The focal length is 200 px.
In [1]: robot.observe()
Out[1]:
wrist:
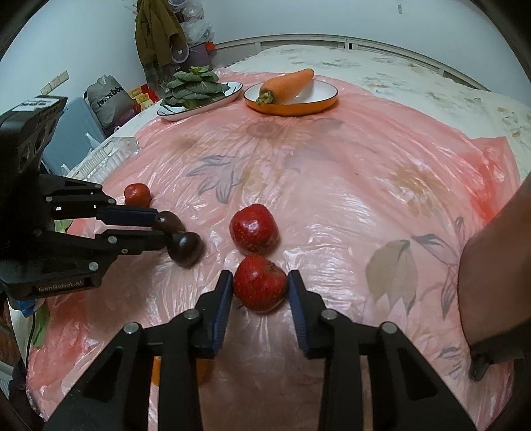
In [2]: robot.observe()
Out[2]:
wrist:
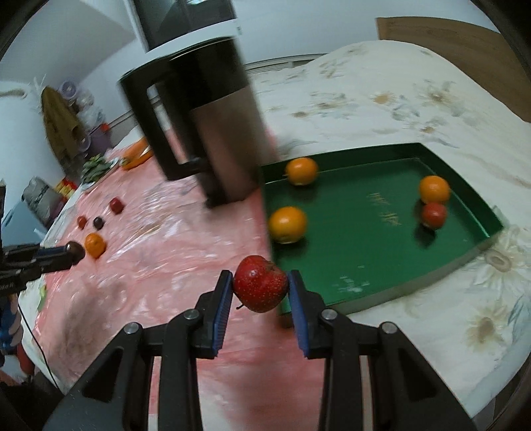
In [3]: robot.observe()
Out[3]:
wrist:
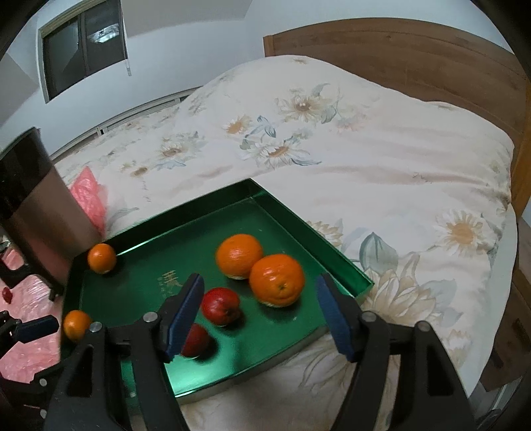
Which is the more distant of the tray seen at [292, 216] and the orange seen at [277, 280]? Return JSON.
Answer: {"answer": "tray"}
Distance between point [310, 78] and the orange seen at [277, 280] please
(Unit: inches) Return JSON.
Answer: {"answer_in": 25.1}
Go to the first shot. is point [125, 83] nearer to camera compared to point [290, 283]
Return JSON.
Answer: {"answer": false}
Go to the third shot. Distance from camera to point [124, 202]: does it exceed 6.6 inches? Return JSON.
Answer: {"answer": true}
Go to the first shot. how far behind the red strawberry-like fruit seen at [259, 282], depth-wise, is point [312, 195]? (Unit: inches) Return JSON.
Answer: {"answer_in": 2.6}
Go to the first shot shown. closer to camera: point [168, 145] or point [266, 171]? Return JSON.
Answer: {"answer": "point [266, 171]"}
